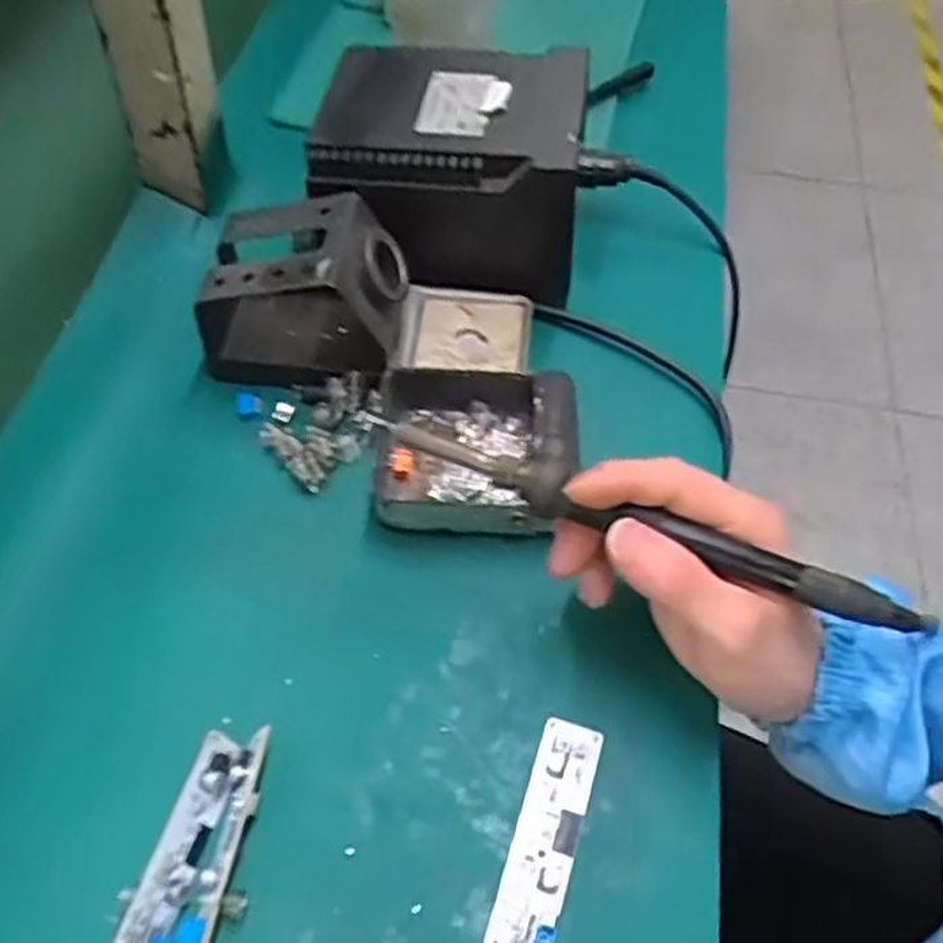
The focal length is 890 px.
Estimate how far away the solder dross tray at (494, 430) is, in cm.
41.7
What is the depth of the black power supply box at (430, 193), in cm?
49.3
